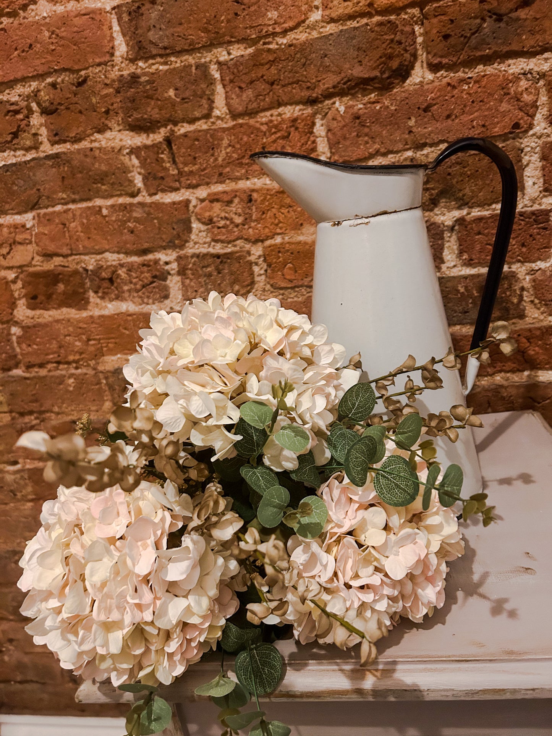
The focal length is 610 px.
**Looking at this photo, what's the depth of the white flower cluster seen at (238, 373)?
[a] 838 mm
[b] 457 mm
[c] 2820 mm
[d] 1537 mm**
[b]

**The white enamel pitcher seen at (392, 270) to pixel (72, 601), how far?
[a] 618 mm
[b] 359 mm**
[b]

**Say how far the pitcher spout seen at (343, 185) is from the pitcher rim seen at (338, 164).
[a] 17 mm
[b] 29 mm**
[a]

**Is the camera closer to the pitcher rim seen at (338, 164) than to the brick seen at (433, 115)?
[a] No
[b] Yes**
[b]

**How far is the brick seen at (433, 115) to the white flower cluster seen at (238, 373)?
[a] 705 mm
[b] 426 mm
[c] 258 mm**
[b]

**How much distance separates the camera from the white enamel pitcher seen at (392, 270)?
[a] 526 mm
[b] 239 mm**
[a]

**Check whether the distance from the camera to pixel (72, 601) exceeds 200 mm.
[a] Yes
[b] No**
[a]

**Need depth of the curved handle seen at (498, 237) from the camera.
[a] 570 mm
[b] 329 mm
[c] 190 mm**
[a]

